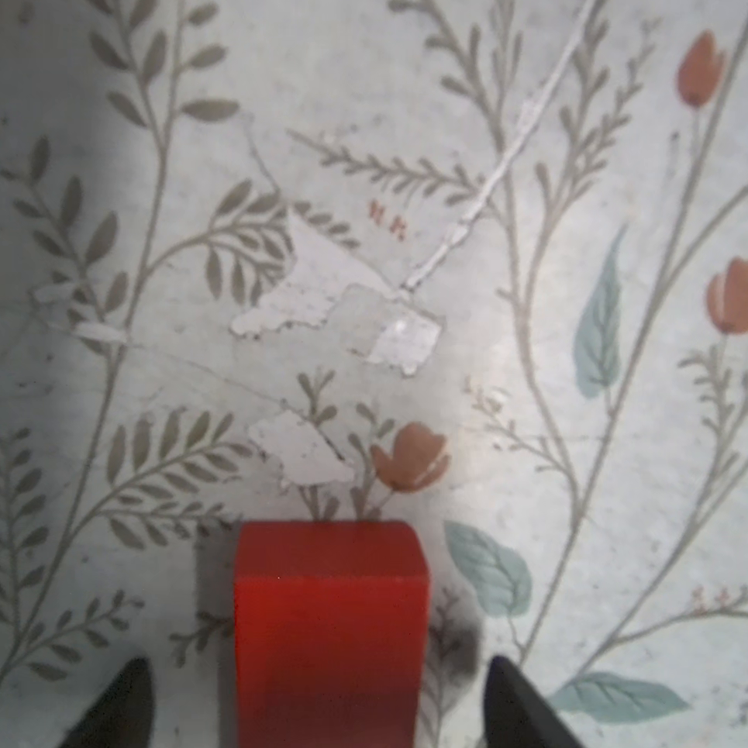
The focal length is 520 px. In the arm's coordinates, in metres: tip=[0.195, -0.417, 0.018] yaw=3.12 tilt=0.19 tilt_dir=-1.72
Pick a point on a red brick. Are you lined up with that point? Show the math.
Red brick: at (328, 673)
Going straight down, the gripper lands at: (312, 693)
Gap right in the picture ≈ 0.002 m
Gap up in the picture ≈ 0.013 m
Picture right, in the arm's axes = (cos(yaw), sin(yaw)) = (cos(3.12), sin(3.12)) = (-1.000, 0.022)
Picture up, in the arm's axes = (-sin(yaw), cos(yaw)) = (-0.022, -1.000)
Move = gap right · picture right + gap up · picture up = 0.002 · (-1.000, 0.022) + 0.013 · (-0.022, -1.000) = (-0.002, -0.013) m
Goal = tip + move = (0.195, -0.417) + (-0.002, -0.013) = (0.193, -0.430) m
Length of the move = √((-0.002)² + (-0.013)²) = 0.013 m
Lined up (within 0.02 m)? 0.013 < 0.02, so yes
